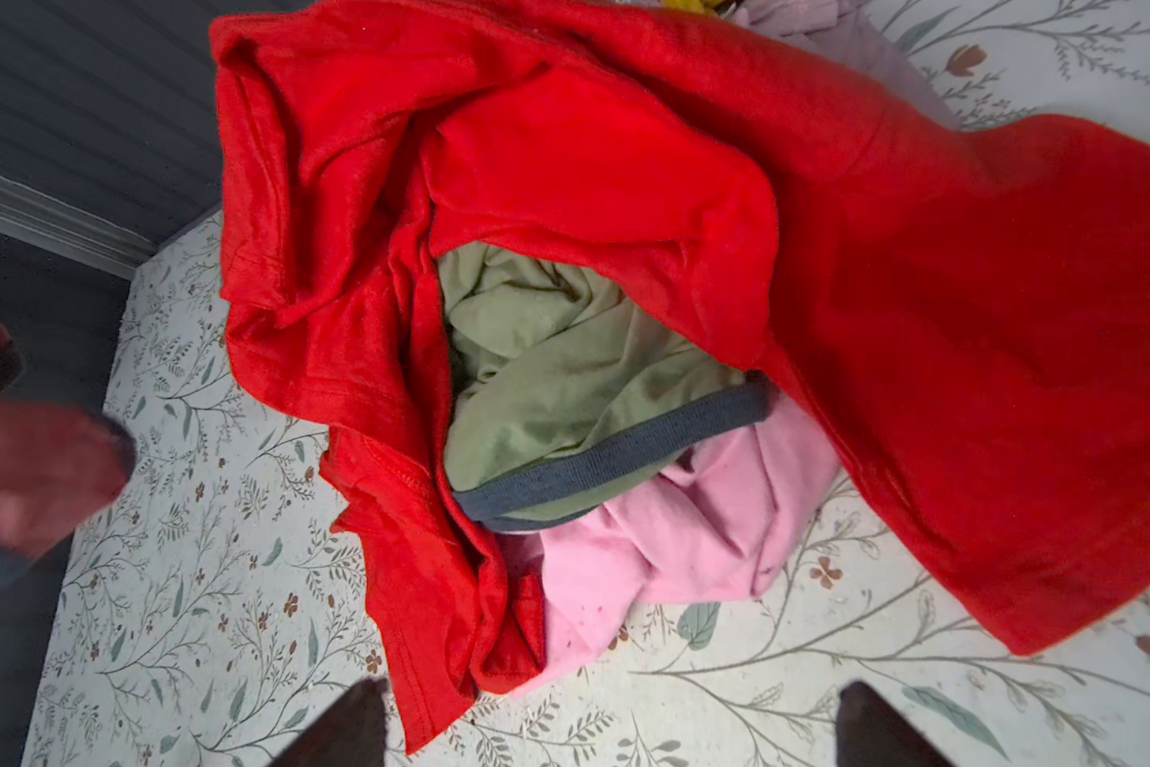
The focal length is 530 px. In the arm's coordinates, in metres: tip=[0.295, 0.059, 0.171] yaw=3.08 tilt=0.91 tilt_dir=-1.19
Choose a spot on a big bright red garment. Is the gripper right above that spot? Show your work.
Big bright red garment: pixel (905, 289)
Spot straight below the gripper: (790, 644)
Offset right in the picture ~ 0.066 m
Offset up in the picture ~ 0.131 m
Picture right, in the arm's axes = (cos(yaw), sin(yaw)) = (cos(3.08), sin(3.08)) = (-0.998, 0.062)
Picture up, in the arm's axes = (-sin(yaw), cos(yaw)) = (-0.062, -0.998)
Move = offset right * picture right + offset up * picture up = 0.066 * (-0.998, 0.062) + 0.131 * (-0.062, -0.998) = (-0.074, -0.127) m
Goal = tip + move = (0.295, 0.059) + (-0.074, -0.127) = (0.221, -0.068) m
Distance to move = sqrt((-0.074)**2 + (-0.127)**2) = 0.147 m
Lined up (within 0.02 m)? 0.147 >= 0.02, so no
